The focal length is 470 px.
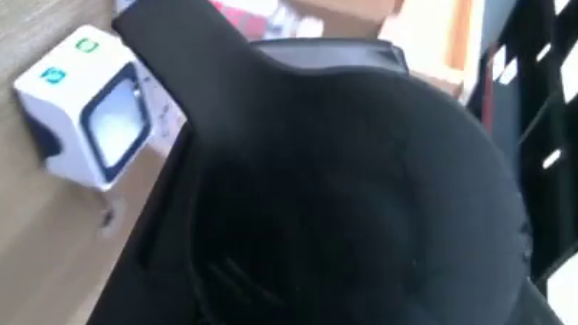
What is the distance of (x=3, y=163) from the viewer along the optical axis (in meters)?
0.364

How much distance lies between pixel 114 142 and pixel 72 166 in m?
0.044

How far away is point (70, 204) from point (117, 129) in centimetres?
13.1

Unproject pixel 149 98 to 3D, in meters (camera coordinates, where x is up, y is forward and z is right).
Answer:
(0.062, 0.448, -0.136)

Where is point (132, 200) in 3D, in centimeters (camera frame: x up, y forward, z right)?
(-5.1, 62.7, -21.3)

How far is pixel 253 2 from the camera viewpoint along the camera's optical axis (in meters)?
0.458

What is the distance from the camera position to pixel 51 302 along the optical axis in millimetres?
508

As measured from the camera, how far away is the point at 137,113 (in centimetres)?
42.9

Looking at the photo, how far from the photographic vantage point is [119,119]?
0.403 meters

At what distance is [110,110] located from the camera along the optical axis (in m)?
0.388

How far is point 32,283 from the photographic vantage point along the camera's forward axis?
457 mm

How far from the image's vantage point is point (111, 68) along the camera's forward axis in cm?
38.0

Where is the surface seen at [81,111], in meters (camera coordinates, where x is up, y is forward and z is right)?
(0.039, 0.354, -0.162)

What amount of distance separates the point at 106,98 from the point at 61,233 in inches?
7.43

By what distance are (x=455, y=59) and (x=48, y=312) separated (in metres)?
0.884

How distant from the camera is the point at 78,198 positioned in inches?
19.49
